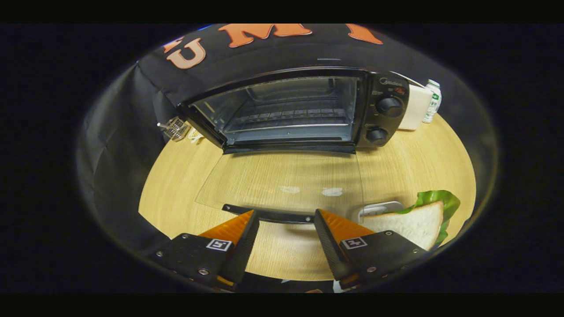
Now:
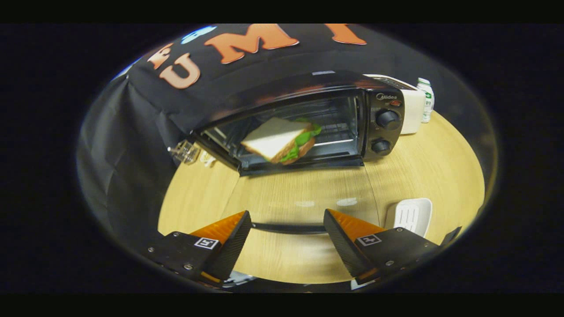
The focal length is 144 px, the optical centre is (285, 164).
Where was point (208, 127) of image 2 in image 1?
[198, 99]
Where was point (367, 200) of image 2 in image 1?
[353, 192]
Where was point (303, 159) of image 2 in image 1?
[292, 140]
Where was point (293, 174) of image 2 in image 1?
[279, 155]
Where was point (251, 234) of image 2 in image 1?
[228, 217]
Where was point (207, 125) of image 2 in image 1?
[198, 96]
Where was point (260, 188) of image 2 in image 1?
[242, 168]
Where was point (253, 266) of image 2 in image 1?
hidden
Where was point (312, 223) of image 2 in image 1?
[293, 211]
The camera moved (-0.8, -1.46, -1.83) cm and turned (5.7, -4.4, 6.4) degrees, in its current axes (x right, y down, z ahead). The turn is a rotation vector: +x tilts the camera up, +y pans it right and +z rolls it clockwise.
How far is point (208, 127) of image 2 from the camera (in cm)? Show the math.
Same point in image 1: (198, 99)
Lens distortion: too large to triangulate
Estimated depth ≈ 22.3 cm
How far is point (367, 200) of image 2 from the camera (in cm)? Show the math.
Same point in image 1: (353, 192)
Lens distortion: too large to triangulate
Estimated depth ≈ 23.2 cm
